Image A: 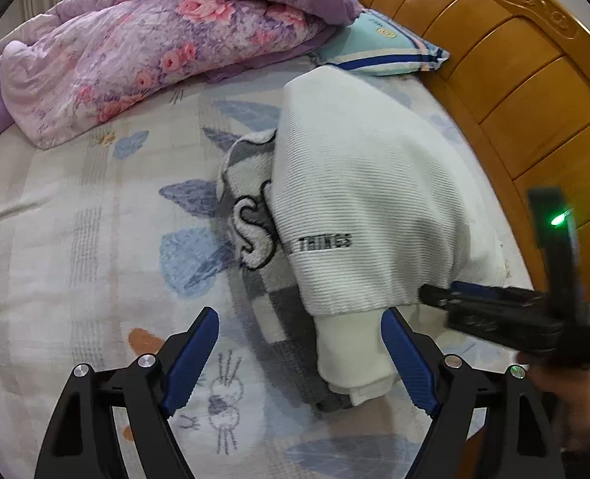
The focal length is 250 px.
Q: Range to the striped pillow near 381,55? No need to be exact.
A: 49 centimeters
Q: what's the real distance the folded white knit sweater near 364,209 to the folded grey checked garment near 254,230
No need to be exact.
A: 11 centimeters
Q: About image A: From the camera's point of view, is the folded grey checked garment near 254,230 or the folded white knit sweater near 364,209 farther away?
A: The folded grey checked garment
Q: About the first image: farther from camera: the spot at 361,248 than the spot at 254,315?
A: No
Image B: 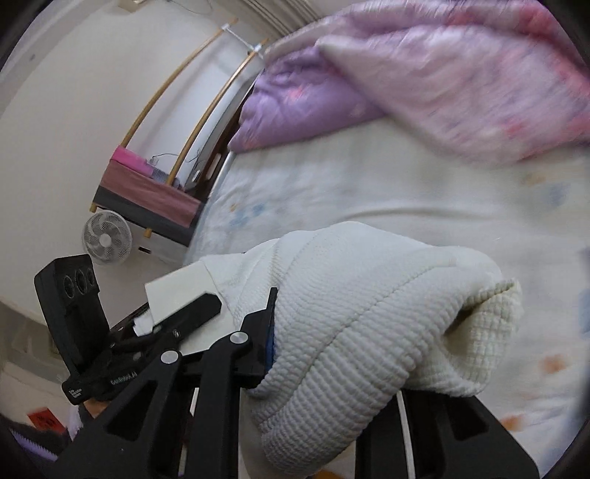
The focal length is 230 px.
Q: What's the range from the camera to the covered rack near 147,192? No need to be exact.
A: 128 centimeters
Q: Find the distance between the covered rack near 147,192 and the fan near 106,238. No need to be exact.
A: 42 centimeters
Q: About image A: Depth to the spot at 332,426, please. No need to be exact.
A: 25 centimeters
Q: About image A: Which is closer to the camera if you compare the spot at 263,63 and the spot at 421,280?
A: The spot at 421,280
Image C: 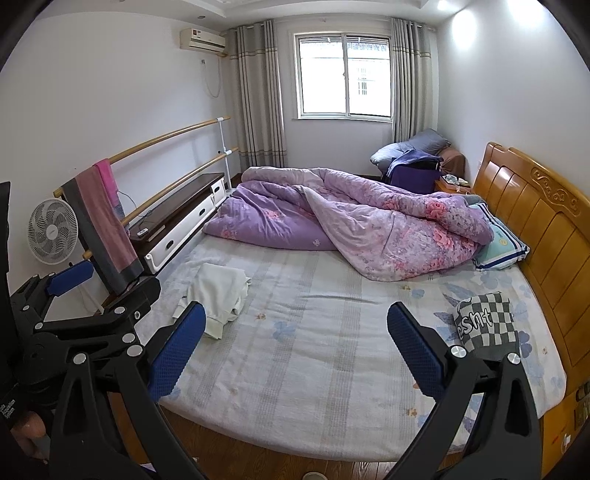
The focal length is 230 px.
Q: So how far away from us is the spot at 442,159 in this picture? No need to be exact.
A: 193 centimeters
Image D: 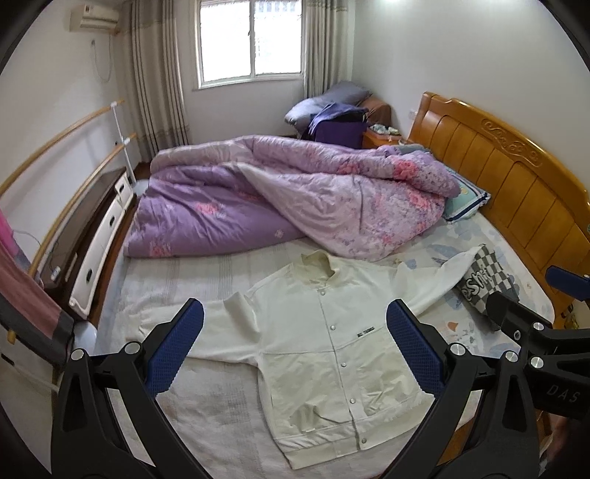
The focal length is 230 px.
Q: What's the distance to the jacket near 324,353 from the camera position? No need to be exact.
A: 59 centimeters
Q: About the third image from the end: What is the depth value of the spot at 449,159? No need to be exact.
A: 44 centimeters
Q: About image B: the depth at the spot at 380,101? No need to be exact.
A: 54 centimeters
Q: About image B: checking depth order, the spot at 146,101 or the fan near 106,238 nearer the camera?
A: The fan near 106,238
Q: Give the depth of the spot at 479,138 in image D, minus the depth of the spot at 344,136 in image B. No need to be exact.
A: 30 centimeters
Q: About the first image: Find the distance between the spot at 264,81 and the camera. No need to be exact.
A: 44 centimeters
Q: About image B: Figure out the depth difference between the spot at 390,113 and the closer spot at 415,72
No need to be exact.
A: 12 centimeters
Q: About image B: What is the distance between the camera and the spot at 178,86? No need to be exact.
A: 153 centimeters
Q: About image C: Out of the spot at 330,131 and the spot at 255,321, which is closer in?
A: The spot at 255,321
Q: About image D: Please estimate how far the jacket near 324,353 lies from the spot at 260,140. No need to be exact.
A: 117 centimeters
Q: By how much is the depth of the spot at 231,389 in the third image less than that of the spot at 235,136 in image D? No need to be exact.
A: 219 centimeters
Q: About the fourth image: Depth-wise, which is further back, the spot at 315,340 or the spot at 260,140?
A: The spot at 260,140
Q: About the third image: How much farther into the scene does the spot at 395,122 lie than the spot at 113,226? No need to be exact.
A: 140 centimeters
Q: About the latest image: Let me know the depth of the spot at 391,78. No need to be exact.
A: 179 centimeters
